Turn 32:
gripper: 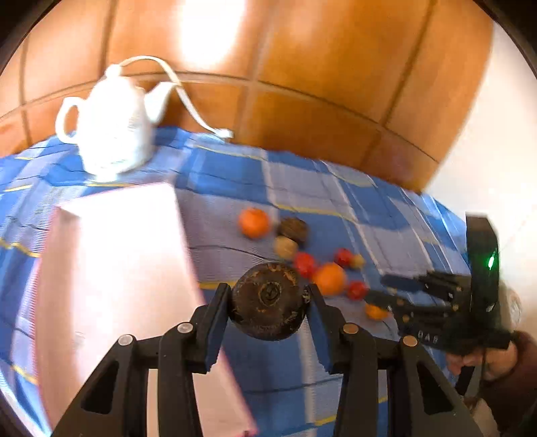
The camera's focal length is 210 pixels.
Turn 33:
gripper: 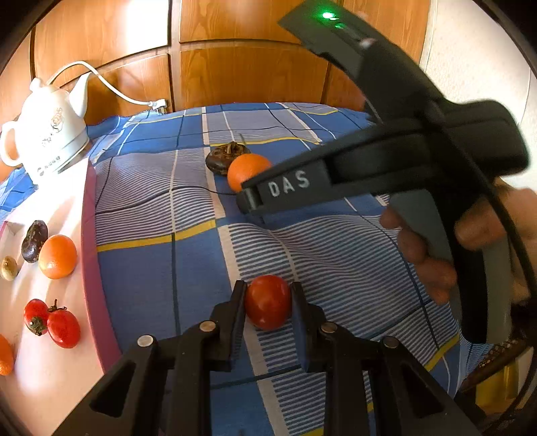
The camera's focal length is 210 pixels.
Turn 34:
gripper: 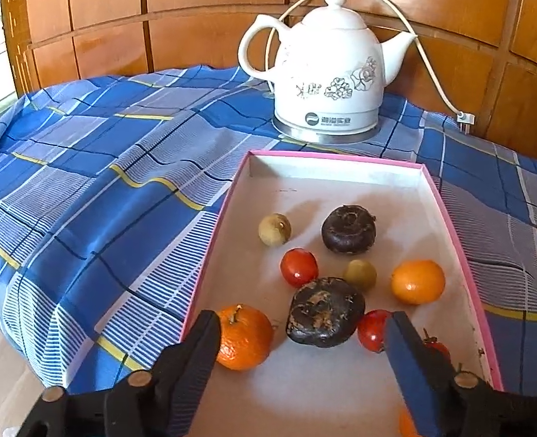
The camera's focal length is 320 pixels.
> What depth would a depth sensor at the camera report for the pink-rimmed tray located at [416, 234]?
roughly 26.4 centimetres
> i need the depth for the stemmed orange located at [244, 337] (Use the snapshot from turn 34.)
roughly 16.3 centimetres
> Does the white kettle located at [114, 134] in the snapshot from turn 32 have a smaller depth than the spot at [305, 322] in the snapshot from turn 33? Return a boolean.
false
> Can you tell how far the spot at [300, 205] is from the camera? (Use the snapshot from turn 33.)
roughly 7.5 centimetres
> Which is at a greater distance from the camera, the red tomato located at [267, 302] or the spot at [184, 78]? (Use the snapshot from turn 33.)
the spot at [184, 78]
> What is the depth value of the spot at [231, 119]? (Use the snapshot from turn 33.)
roughly 32.3 centimetres
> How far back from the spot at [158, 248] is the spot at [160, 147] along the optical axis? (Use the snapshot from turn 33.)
roughly 10.2 centimetres
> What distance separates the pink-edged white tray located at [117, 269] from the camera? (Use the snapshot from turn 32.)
roughly 18.5 centimetres
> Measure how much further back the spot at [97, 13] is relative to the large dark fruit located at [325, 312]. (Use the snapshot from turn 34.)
roughly 49.1 centimetres
